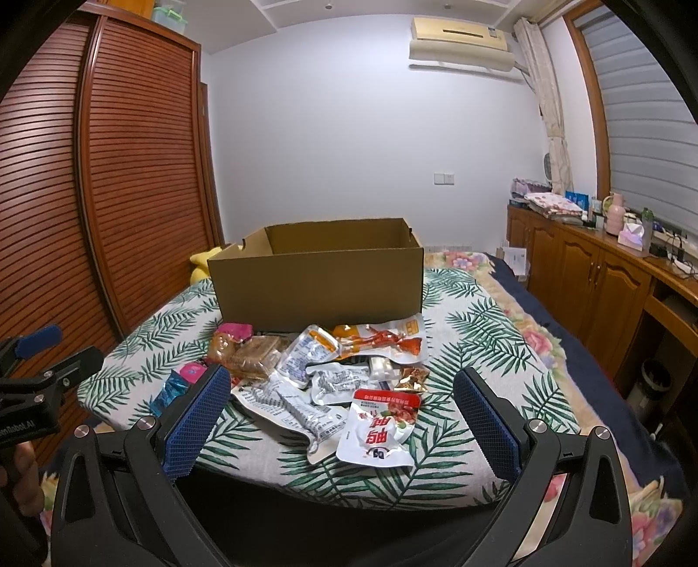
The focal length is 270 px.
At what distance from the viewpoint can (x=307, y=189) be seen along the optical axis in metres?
2.110

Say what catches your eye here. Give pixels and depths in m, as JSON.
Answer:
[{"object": "leaf-print tabletop", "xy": [480, 332], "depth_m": 0.355}, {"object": "heaped foil snack packets", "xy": [332, 380], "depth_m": 0.275}]

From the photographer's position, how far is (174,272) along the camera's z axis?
101.0 centimetres

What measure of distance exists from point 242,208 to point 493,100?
243.3 cm

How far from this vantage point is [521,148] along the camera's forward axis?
1701mm

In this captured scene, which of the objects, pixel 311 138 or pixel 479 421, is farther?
pixel 311 138

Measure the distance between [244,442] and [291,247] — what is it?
0.442 meters

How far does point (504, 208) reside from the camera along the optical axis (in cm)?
196.0

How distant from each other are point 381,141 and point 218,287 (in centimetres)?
196.8

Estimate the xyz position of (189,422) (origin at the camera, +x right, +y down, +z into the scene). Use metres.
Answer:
(-0.050, 0.044, 0.071)

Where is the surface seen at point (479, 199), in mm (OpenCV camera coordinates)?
(1164, -763, 1970)

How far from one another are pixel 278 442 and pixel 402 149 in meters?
2.159

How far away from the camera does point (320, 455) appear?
198 mm

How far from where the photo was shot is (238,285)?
375 millimetres

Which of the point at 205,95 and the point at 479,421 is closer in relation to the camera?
the point at 479,421

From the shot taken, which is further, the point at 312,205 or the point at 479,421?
the point at 312,205

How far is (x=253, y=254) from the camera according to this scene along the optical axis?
1.664 ft

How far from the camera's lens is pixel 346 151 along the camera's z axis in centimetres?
195.0
